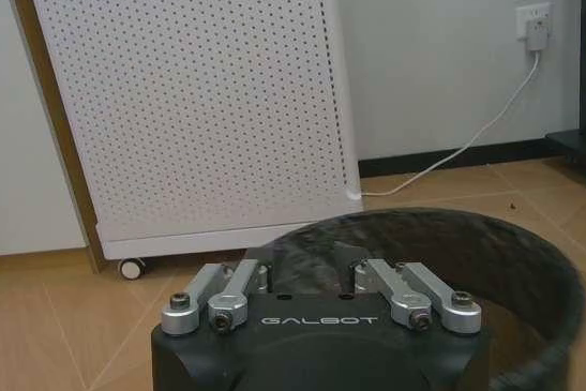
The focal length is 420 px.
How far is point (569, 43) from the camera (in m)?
1.140
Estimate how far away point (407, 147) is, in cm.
128.3
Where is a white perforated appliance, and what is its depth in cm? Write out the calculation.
Location: (189, 12)
Edge pixels: (58, 80), (341, 45)
Size in the image = sqrt((341 - 58)^2 + (80 - 45)^2) = 285 px
Actual size: about 53.8 cm
Distance = focal length * actual size / size in the image = 420 * 53.8 / 285 = 79.3 cm
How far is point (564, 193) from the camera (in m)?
0.987
